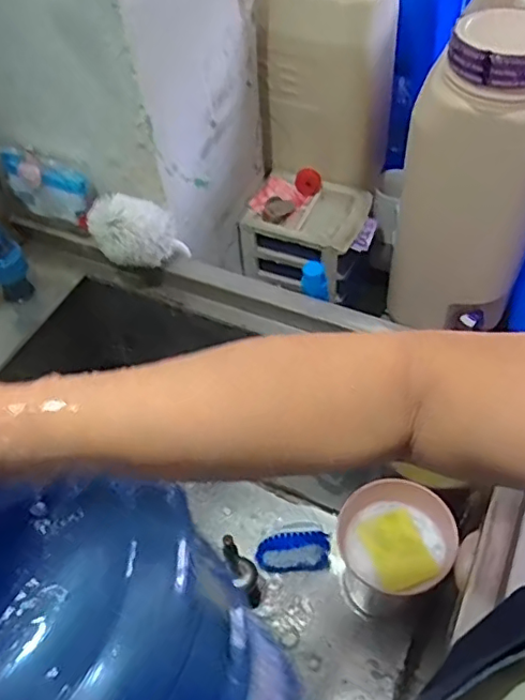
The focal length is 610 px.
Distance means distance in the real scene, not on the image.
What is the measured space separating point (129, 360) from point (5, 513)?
51.5 centimetres

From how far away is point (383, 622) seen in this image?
2.696 feet

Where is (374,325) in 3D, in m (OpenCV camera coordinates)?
(0.119, -0.024, 0.640)

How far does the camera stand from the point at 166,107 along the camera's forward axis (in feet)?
2.15

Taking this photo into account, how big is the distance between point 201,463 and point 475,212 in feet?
1.84

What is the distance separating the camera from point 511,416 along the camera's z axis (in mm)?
257

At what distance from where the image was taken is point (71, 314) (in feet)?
2.72

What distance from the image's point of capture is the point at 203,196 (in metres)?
0.79

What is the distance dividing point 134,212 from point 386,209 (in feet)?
1.62

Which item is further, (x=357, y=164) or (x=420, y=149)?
(x=357, y=164)

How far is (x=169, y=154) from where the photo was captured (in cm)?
69.1

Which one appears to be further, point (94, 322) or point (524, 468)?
point (94, 322)

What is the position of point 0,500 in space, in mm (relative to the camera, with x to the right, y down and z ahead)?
(-137, 81, 335)

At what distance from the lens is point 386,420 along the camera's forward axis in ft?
1.00

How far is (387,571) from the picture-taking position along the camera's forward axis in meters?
0.75

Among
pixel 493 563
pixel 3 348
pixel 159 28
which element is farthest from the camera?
pixel 3 348

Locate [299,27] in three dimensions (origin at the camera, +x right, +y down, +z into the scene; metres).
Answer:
(0.050, -0.403, 0.811)

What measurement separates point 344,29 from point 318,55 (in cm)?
4.4

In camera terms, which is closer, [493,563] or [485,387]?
[485,387]

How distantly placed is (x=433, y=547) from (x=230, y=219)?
51.6 cm

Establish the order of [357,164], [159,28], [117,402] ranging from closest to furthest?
[117,402]
[159,28]
[357,164]

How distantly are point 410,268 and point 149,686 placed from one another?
25.14 inches

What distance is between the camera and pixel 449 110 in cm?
66.0
